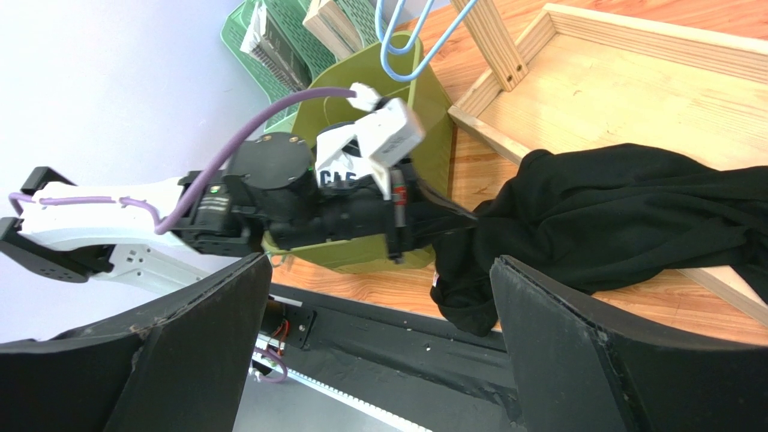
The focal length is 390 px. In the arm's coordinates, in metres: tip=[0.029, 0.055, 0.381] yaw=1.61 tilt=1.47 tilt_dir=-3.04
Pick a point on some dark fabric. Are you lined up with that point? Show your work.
Dark fabric: at (612, 213)
Where the gripper would land if lowered vertically: (588, 385)
Gap right in the image: about 0.077 m
Gap up in the image: about 0.158 m
Image right, in the arm's axes = (cos(yaw), sin(yaw)) = (cos(1.61), sin(1.61)) = (-0.039, 0.999)
Image up, in the arm's axes = (-sin(yaw), cos(yaw)) = (-0.999, -0.039)
Move = gap right * image right + gap up * image up = 0.077 * (-0.039, 0.999) + 0.158 * (-0.999, -0.039) = (-0.161, 0.071) m
Goal = tip + move = (0.029, 0.055) + (-0.161, 0.071) = (-0.132, 0.126) m
Distance to move = sqrt((-0.161)^2 + 0.071^2) = 0.176 m
Lined up (within 0.02 m)? 0.176 >= 0.02, so no
